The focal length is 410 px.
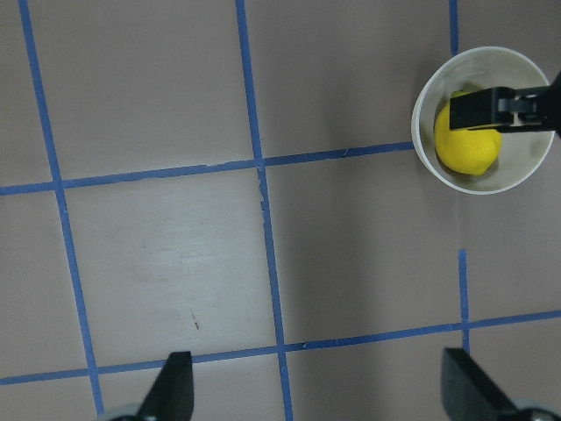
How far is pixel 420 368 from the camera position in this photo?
20.88 inches

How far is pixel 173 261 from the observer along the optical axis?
49.7 cm

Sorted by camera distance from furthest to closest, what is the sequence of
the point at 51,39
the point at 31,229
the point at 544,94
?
the point at 31,229 > the point at 51,39 > the point at 544,94

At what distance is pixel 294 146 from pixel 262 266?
15.0cm

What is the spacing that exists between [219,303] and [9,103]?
0.337 m

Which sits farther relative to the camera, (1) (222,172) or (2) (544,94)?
(1) (222,172)

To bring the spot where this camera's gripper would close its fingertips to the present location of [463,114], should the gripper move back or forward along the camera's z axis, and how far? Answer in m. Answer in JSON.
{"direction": "forward", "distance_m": 0.191}

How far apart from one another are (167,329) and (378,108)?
1.223 feet

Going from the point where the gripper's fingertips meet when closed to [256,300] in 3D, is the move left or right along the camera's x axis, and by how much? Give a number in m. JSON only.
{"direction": "left", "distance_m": 0.045}

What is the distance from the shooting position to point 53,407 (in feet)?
1.702

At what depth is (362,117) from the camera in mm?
480

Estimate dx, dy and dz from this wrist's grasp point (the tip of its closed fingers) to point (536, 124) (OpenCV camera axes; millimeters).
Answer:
(181, -124, 149)

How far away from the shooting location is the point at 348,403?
21.02 inches

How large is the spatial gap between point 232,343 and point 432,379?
266 mm

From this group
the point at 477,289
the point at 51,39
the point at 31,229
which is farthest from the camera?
the point at 477,289

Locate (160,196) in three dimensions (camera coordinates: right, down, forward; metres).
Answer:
(-0.145, -0.018, 0.484)

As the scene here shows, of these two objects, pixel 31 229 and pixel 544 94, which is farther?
pixel 31 229

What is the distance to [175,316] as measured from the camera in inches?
19.96

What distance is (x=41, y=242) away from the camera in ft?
1.596

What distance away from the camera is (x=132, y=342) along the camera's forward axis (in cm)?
51.0

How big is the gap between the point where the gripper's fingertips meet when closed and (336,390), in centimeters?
41.4

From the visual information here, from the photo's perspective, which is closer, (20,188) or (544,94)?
(544,94)

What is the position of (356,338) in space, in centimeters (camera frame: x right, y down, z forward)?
(9.4, 16.2, 52.1)

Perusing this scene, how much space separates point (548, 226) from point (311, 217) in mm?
299

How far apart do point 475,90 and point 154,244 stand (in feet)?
1.396

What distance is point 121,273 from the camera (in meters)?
0.496

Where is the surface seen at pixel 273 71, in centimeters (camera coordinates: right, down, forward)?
(-1.0, -16.2, 46.8)
